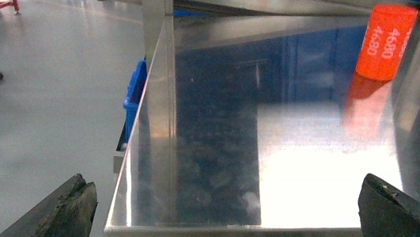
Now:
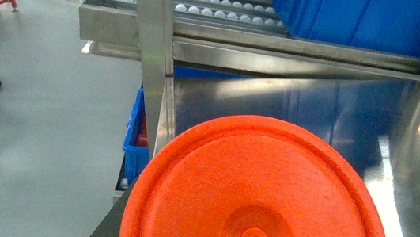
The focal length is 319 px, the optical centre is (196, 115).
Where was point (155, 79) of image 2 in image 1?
[155, 18]
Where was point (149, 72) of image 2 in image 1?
[150, 10]
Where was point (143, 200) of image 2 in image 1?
moved
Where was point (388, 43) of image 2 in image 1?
out of view
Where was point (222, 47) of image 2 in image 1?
out of view
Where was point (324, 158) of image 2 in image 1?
moved
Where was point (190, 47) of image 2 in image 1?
out of view
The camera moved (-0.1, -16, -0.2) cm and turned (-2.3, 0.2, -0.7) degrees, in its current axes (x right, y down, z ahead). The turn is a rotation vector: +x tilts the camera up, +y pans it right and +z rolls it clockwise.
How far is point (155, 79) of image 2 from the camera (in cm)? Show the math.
Same point in image 1: (155, 18)
Lens distortion: small
Corrected for the turn = (155, 18) rotated by (2.3, -0.2, 0.7) degrees = (155, 3)
Shift in y = 3 - 79 = -76 px
Pixels from centre = 3 - 115 = -112 px
Depth = (focal length · move down - pixels from centre · move ahead) / shift = (319 · (-16) - (-112) · (-0.2)) / (-76) = (-5104 - 22.4) / (-76) = -5126.4 / (-76) = 67.5 cm
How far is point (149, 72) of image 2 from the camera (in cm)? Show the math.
Same point in image 1: (150, 10)
Lens distortion: small
Corrected for the turn = (150, 10) rotated by (2.3, -0.2, 0.7) degrees = (150, -5)
Shift in y = -5 - 72 = -77 px
Pixels from centre = -5 - 115 = -120 px
Depth = (focal length · move down - pixels from centre · move ahead) / shift = (319 · (-16) - (-120) · (-0.2)) / (-77) = (-5104 - 24) / (-77) = -5128 / (-77) = 66.6 cm
